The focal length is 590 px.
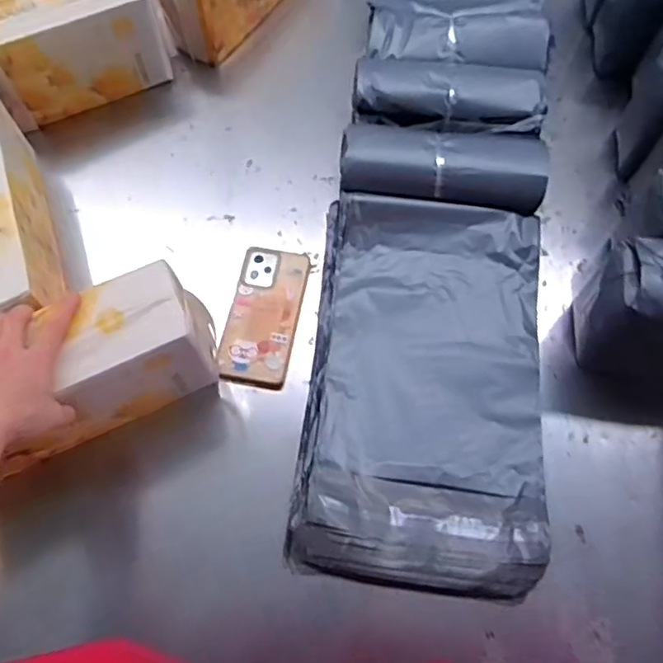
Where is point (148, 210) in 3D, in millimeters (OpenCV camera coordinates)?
(-230, -152, 743)

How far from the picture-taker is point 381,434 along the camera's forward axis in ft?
2.007

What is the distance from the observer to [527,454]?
1.981 ft

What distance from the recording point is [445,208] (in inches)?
27.88

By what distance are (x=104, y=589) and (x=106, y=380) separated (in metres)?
0.234

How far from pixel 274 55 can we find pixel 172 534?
728mm

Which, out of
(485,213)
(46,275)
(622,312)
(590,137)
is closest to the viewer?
(622,312)

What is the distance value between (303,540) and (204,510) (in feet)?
0.468

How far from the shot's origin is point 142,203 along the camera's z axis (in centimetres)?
74.7

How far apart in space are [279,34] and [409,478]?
28.48 inches

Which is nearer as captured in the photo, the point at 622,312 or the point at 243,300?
the point at 622,312

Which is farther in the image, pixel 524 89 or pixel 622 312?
pixel 524 89

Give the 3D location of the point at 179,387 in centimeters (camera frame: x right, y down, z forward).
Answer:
(-15.6, 5.7, 60.6)

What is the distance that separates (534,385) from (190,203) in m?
0.469

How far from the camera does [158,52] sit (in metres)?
0.787

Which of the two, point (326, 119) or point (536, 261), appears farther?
point (326, 119)

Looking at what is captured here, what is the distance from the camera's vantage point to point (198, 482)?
2.164 ft

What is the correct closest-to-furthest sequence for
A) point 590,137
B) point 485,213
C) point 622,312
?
point 622,312
point 485,213
point 590,137

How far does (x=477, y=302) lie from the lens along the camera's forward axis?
682mm

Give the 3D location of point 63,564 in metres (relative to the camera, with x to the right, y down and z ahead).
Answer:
(-0.276, 0.240, 0.609)

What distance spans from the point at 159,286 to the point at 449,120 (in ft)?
1.378

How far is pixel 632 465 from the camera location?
624mm

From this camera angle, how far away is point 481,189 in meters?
0.695
